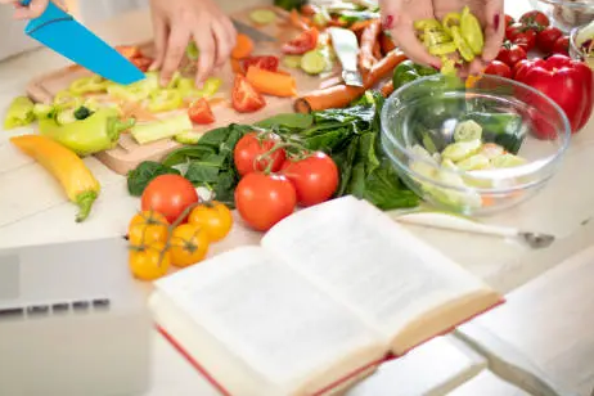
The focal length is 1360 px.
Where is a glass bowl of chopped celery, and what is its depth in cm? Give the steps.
Location: (473, 142)
Edges: (382, 133), (566, 149)
Size in pixels = √((566 − 382)² + (149 − 133)²) = 185 px
Real size ≈ 19.6 cm
Depth = focal length × real size / size in pixels = 1360 × 19.6 / 185 = 144.1 cm
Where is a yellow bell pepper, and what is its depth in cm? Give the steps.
Location: (62, 169)
Edges: (19, 135), (94, 201)
Size in pixels = √((94 − 19)² + (201 − 135)²) = 100 px
Real size ≈ 10.5 cm
Depth = focal length × real size / size in pixels = 1360 × 10.5 / 100 = 142.8 cm
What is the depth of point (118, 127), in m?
1.469
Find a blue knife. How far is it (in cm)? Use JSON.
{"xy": [70, 37], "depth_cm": 152.2}
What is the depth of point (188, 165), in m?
1.466
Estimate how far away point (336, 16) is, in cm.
175.7
